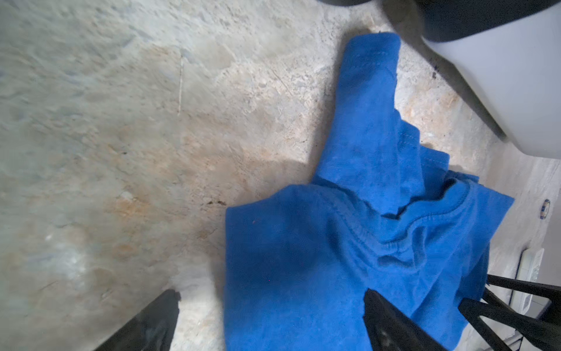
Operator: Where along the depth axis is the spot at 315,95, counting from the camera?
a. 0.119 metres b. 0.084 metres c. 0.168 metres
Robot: a
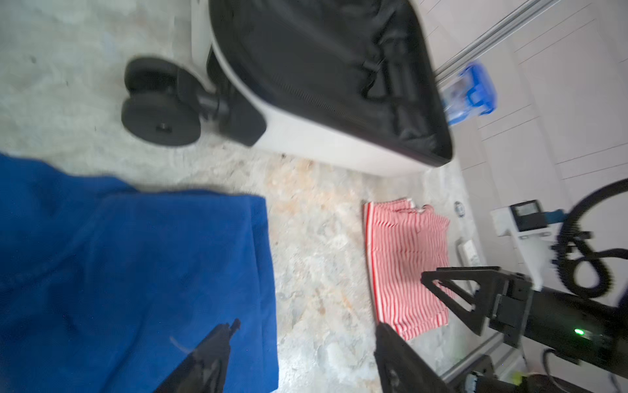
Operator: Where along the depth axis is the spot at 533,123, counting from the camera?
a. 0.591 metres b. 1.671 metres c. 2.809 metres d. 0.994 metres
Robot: a
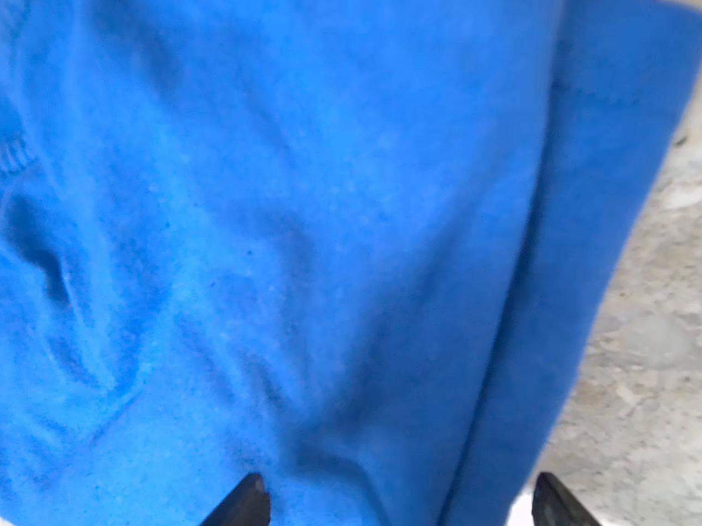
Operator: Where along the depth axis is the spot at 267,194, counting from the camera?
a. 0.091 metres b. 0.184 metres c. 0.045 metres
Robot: a
